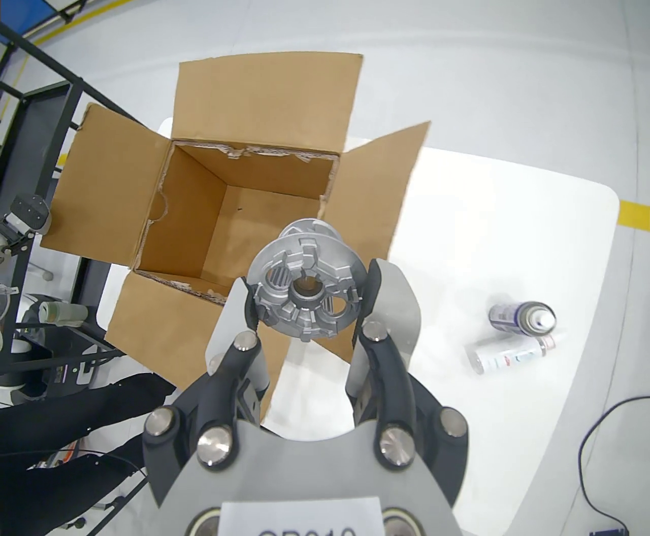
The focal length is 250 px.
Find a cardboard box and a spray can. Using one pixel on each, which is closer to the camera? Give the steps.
Cardboard box: pixel (254, 157), depth ≈ 38.5 cm
Spray can: pixel (533, 319), depth ≈ 27.9 cm
Comparison: 27.9 < 38.5
Answer: spray can
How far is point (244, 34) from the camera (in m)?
1.438
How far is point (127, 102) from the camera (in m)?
1.619
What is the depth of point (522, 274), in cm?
37.0
